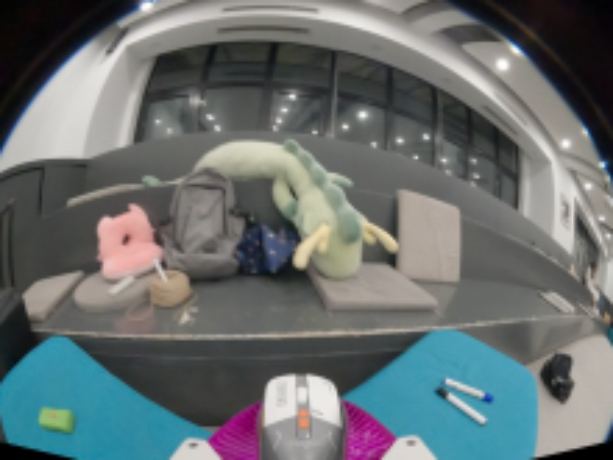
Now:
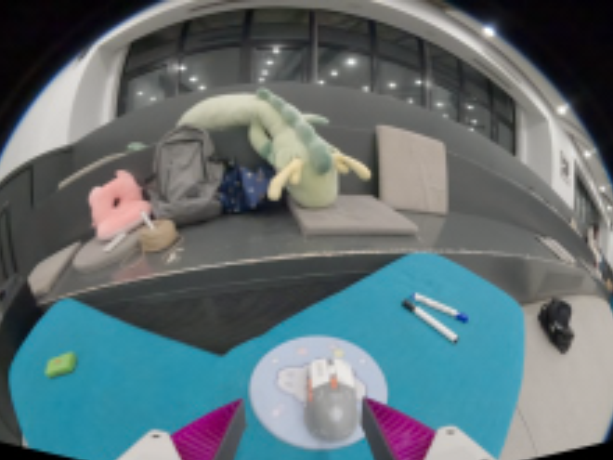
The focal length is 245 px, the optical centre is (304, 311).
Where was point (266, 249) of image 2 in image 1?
[289, 322]
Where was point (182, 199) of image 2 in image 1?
[198, 252]
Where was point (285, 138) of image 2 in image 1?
[313, 199]
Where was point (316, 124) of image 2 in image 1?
[342, 186]
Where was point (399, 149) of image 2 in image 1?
[418, 215]
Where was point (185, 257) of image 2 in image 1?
[199, 320]
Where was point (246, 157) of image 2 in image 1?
[267, 214]
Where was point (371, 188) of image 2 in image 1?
[388, 256]
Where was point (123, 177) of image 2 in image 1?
[137, 213]
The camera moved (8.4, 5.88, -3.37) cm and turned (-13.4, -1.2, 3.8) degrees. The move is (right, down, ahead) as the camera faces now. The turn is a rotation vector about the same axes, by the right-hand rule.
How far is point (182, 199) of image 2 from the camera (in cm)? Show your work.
Same point in image 1: (198, 252)
Lens distortion: too large to triangulate
Depth by eye ≈ 79.6 cm
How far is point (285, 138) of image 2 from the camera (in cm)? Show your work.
Same point in image 1: (313, 199)
Lens distortion: too large to triangulate
Depth by eye ≈ 74.0 cm
